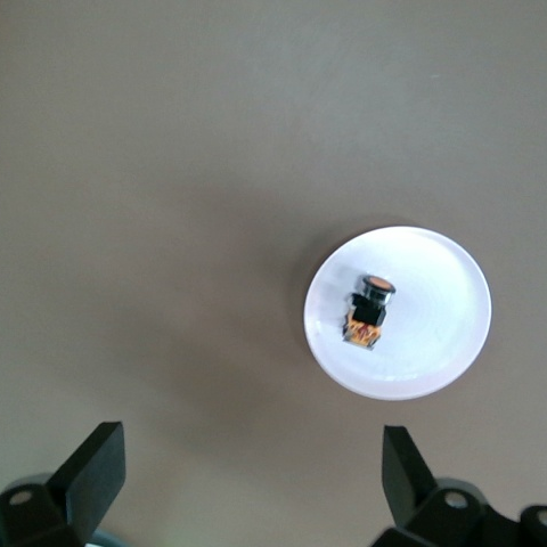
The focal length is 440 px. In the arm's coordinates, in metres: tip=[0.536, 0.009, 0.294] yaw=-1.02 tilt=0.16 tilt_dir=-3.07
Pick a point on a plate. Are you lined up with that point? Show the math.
Plate: at (437, 324)
Where the gripper would land: (294, 258)
Error right in the image ≈ 0.147 m
Error up in the image ≈ -0.068 m
Image right, in the arm's axes = (cos(yaw), sin(yaw)) = (cos(-1.02), sin(-1.02)) = (0.523, -0.852)
Image up, in the arm's axes = (-sin(yaw), cos(yaw)) = (0.852, 0.523)
Move = error right · image right + error up · image up = 0.147 · (0.523, -0.852) + (-0.068) · (0.852, 0.523) = (0.019, -0.161) m
New position = tip + move = (0.536, 0.009) + (0.019, -0.161) = (0.555, -0.152) m
Length of the move = √(0.019² + (-0.161)²) = 0.162 m
Lined up (within 0.02 m)? 0.162 ≥ 0.02, so no
